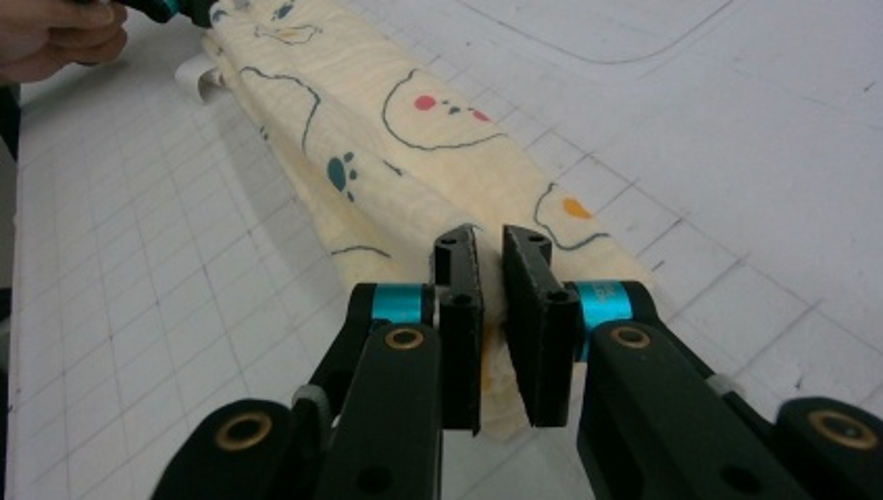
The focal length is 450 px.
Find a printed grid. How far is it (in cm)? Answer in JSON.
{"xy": [182, 301], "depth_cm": 18.6}
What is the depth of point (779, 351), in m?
0.110
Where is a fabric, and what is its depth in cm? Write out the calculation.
Position in the image: (407, 167)
Opposite edges: (329, 253), (478, 110)
Apparent size = sqrt((478 - 329)^2 + (253 - 110)^2) = 207 px
Actual size: about 8.0 cm
Distance = focal length * actual size / apparent size = 450 * 8.0 / 207 = 17.4 cm
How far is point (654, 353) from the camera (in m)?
0.064
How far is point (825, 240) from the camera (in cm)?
11.9
